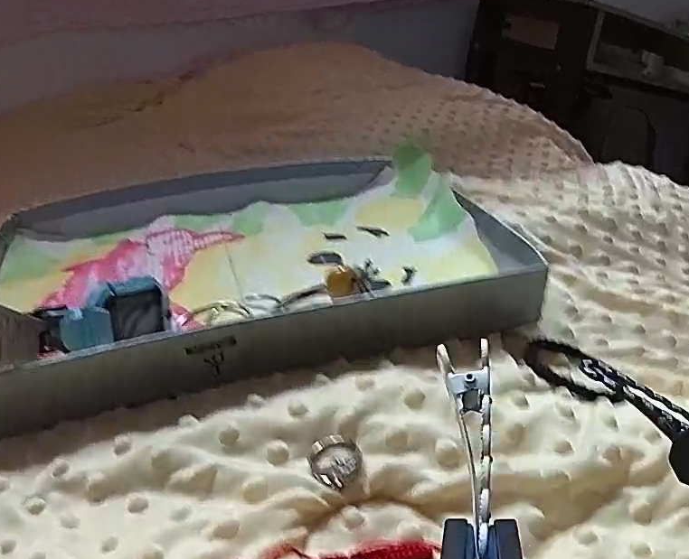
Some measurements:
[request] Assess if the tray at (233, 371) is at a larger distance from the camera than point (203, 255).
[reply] no
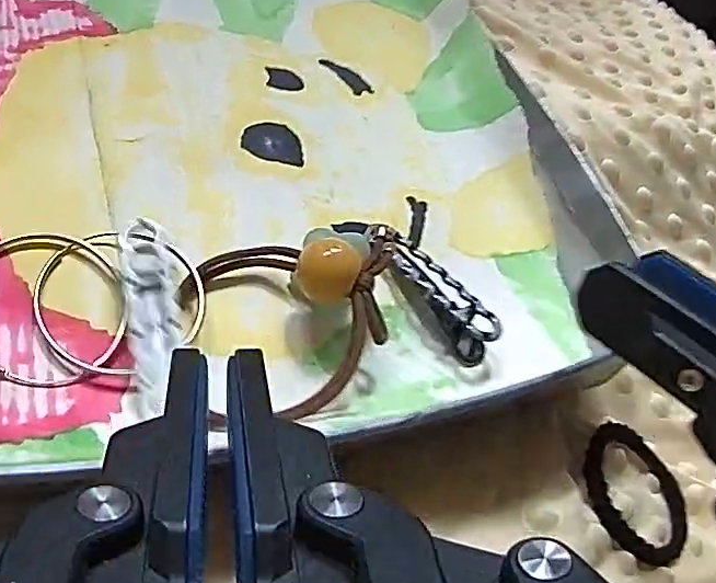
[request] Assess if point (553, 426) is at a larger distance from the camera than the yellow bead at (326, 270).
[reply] yes
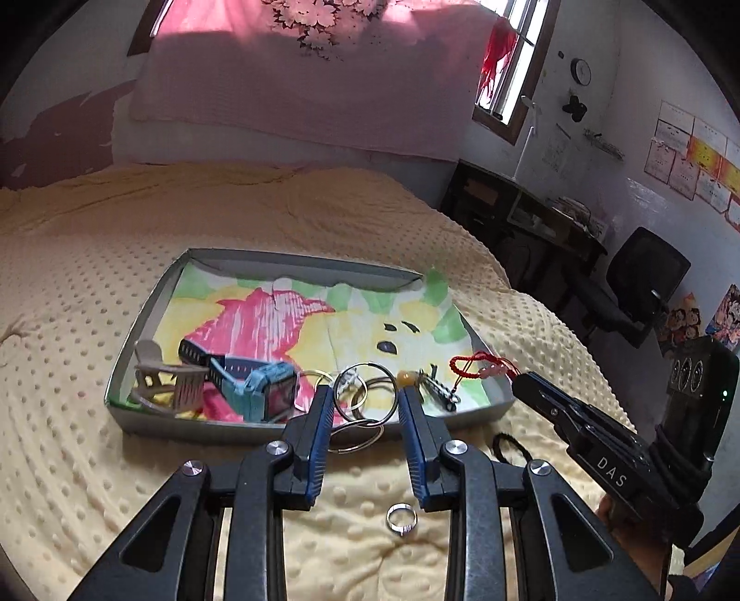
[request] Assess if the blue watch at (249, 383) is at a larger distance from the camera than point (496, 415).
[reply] no
